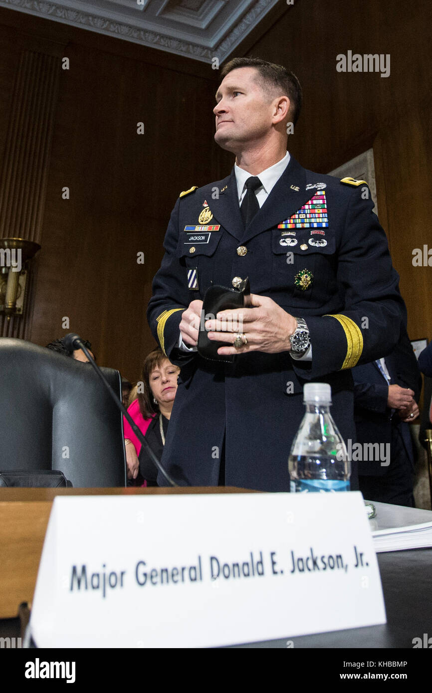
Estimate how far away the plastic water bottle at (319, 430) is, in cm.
76.3
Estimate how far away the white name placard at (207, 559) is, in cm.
35.5
